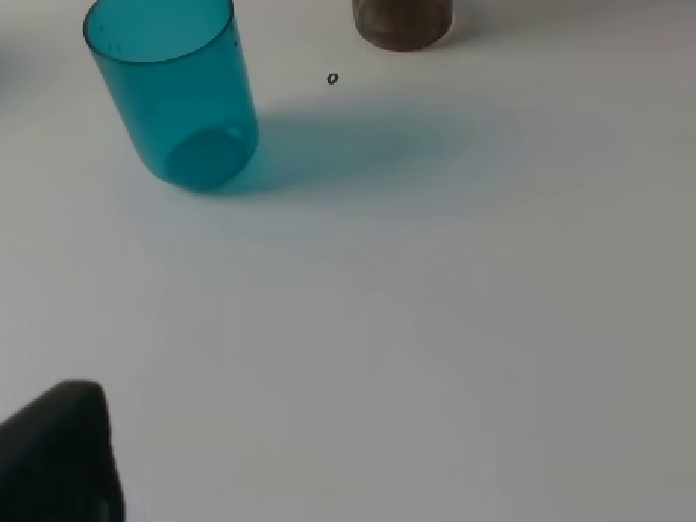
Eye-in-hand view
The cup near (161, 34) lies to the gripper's left.
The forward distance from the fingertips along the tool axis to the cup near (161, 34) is 15.3 inches.
